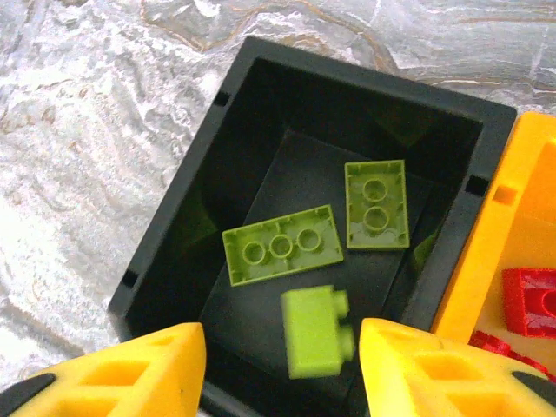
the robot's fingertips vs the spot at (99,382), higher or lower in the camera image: Higher.
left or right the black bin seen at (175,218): Left.
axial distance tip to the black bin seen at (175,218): 6 centimetres.
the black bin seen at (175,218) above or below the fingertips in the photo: Above.
